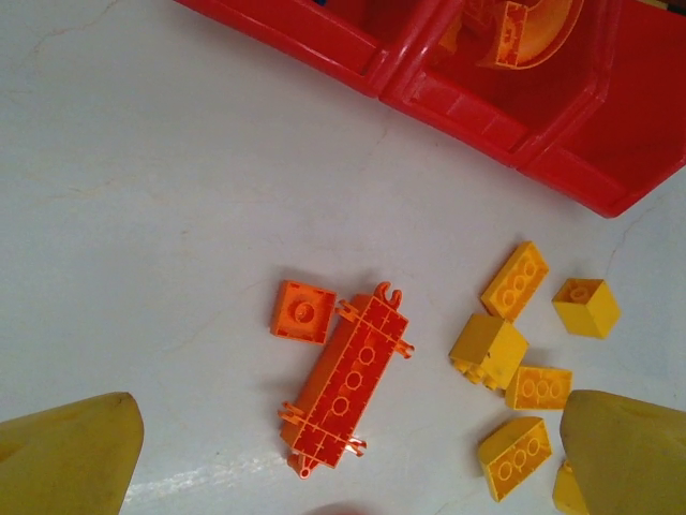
TCP lateral offset to the yellow brick at (506, 297) = right 12cm
gap fingertips the orange square = 15cm
the yellow brick at (506, 297) forward offset from the fingertips along the approach axis = 21cm
